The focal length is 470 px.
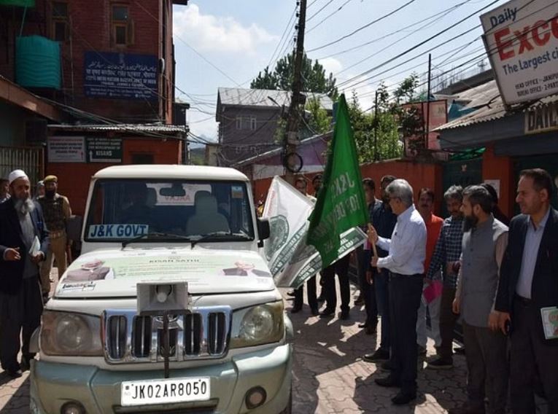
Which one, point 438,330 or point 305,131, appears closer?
point 438,330

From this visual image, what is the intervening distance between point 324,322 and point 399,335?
249cm

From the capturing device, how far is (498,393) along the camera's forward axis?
343 cm

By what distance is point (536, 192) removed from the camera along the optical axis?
10.1ft

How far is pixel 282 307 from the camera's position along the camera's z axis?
119 inches

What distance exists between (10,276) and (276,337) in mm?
2814

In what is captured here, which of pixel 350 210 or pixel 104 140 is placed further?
pixel 104 140

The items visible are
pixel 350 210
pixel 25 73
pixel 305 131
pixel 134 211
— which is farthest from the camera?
pixel 305 131

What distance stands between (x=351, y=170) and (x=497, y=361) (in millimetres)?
2105

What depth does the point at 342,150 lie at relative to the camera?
473cm

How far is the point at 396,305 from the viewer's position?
4078 millimetres

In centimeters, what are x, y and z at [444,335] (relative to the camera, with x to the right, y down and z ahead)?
(167, 130, 479)

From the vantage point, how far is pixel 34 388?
2.64 m

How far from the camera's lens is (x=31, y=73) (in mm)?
14266

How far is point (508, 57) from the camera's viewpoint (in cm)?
676

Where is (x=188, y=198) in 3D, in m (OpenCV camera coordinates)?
(-0.77, -0.07, 4.03)

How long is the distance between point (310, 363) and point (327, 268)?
1.81 metres

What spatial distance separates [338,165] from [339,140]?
0.81 feet

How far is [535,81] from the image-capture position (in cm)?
631

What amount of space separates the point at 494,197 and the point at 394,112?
9.92 meters

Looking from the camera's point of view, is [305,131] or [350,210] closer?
[350,210]

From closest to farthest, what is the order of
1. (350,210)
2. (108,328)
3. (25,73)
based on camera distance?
(108,328) < (350,210) < (25,73)

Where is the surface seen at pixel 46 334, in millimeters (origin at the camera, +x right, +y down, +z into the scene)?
(-1344, 739, 2740)
